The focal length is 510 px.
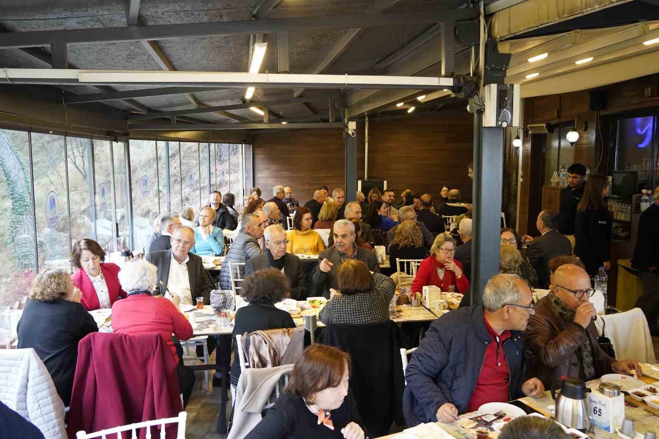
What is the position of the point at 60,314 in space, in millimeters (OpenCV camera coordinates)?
(-1749, 615, 3338)

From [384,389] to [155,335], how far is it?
160 cm

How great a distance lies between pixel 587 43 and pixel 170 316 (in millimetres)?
5652

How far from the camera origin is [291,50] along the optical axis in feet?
18.9

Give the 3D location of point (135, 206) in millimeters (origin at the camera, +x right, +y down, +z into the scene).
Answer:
(-4195, -281, 11102)

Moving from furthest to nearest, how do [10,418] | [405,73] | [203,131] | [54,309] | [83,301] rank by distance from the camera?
[203,131] → [405,73] → [83,301] → [54,309] → [10,418]

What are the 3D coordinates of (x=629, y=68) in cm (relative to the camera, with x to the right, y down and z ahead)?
(397, -200, 679)

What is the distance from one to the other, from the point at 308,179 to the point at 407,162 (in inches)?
130

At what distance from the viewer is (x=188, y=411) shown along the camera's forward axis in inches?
181

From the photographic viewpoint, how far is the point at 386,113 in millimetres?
14977

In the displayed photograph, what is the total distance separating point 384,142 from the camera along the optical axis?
1598cm

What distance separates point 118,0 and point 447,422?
11.8ft

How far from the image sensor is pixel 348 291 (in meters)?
3.62

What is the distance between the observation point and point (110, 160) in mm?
9266

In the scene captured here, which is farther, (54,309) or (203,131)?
(203,131)

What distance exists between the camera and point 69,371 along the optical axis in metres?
3.40

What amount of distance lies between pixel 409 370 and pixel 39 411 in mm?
2149

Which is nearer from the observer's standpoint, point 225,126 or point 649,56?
point 649,56

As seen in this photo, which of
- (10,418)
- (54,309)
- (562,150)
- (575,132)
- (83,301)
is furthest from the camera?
(562,150)

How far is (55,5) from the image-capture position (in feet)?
12.3

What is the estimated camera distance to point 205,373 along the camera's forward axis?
16.6 feet

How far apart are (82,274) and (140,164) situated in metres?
7.34

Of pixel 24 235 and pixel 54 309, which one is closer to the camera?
pixel 54 309
